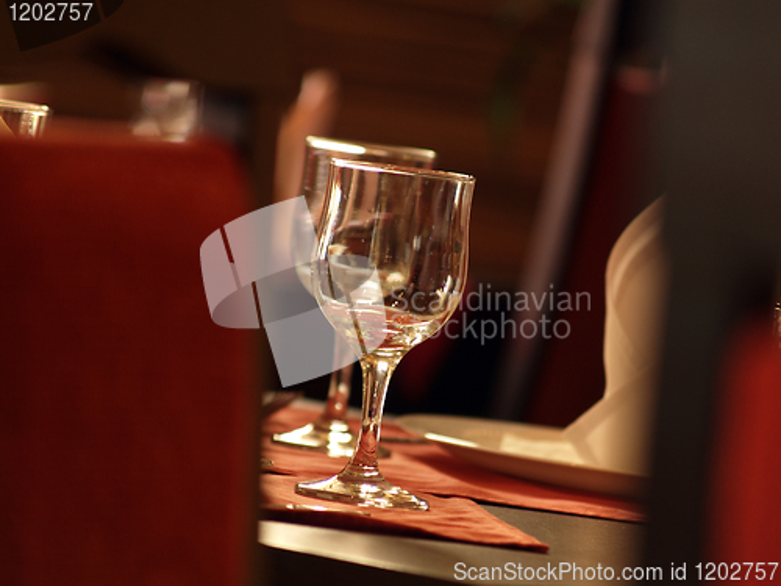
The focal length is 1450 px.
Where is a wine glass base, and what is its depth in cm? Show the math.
Position in the image: (363, 493)
Edges: (295, 485), (427, 502)
Size in pixels = sqrt((427 - 295)^2 + (502 - 485)^2) = 133 px
Actual size ≈ 5.9 cm
Depth = focal length * actual size / size in pixels = 1450 * 5.9 / 133 = 64.3 cm
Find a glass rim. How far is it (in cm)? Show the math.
Position in the image: (403, 171)
Edges: (331, 161), (475, 180)
Size in pixels = sqrt((475 - 331)^2 + (180 - 161)^2) = 145 px
Actual size ≈ 6.5 cm
Depth = focal length * actual size / size in pixels = 1450 * 6.5 / 145 = 65.0 cm
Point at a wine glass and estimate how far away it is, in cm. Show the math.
Position in the image: (386, 291)
Edges: (358, 503), (402, 169)
Size in pixels = sqrt((402 - 358)^2 + (503 - 169)^2) = 337 px
Actual size ≈ 15.3 cm
Depth = focal length * actual size / size in pixels = 1450 * 15.3 / 337 = 65.8 cm
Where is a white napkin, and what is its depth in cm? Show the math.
Position in the image: (627, 350)
Edges: (611, 469), (649, 207)
Size in pixels = sqrt((649 - 611)^2 + (469 - 207)^2) = 265 px
Actual size ≈ 14.0 cm
Depth = focal length * actual size / size in pixels = 1450 * 14.0 / 265 = 76.6 cm
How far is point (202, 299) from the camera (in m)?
0.523
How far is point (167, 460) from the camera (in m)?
0.523
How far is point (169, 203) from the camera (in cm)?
51.7
